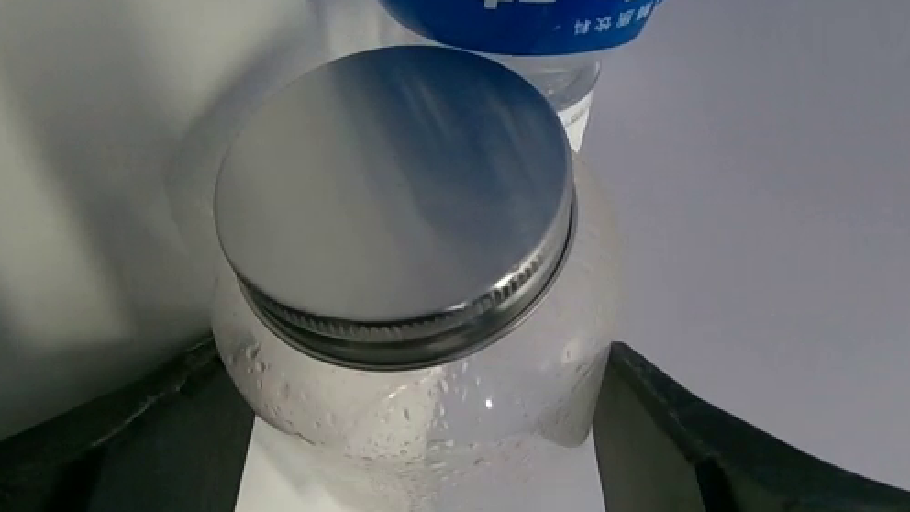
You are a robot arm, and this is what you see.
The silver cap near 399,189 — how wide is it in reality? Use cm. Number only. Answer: 4.8
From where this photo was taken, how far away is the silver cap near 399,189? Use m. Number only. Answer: 0.100
